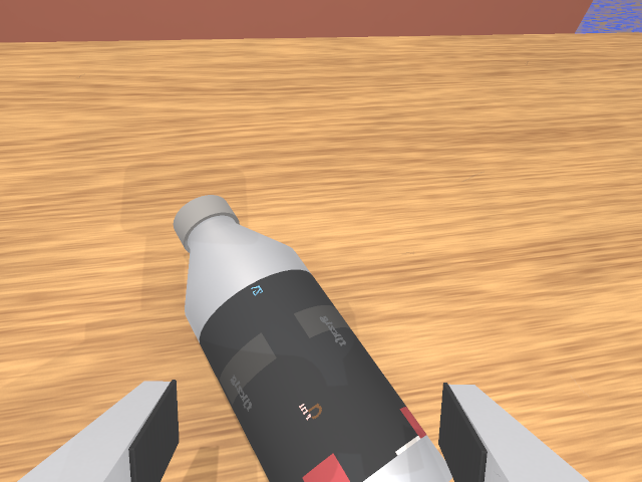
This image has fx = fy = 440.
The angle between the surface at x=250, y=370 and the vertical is 49°.
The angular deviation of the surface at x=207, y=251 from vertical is 52°.
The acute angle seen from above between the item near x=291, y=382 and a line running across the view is 57°.
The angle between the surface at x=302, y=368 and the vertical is 84°.
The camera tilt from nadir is 37°.
